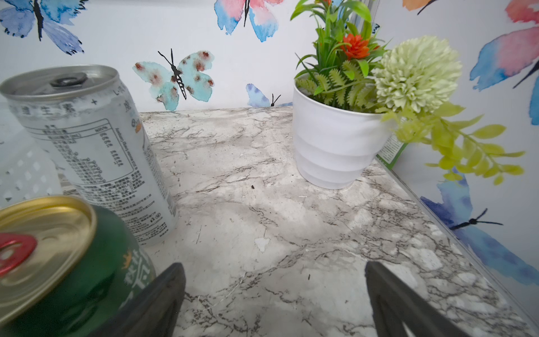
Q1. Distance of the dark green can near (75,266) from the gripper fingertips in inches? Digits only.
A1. 3

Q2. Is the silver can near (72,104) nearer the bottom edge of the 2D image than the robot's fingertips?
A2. no

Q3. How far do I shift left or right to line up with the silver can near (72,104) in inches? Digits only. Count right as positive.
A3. -4

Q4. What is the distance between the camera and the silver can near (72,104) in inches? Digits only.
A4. 4

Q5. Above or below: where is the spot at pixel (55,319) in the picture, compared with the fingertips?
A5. below

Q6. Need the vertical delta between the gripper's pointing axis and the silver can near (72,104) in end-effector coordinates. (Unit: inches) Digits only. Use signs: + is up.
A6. 3

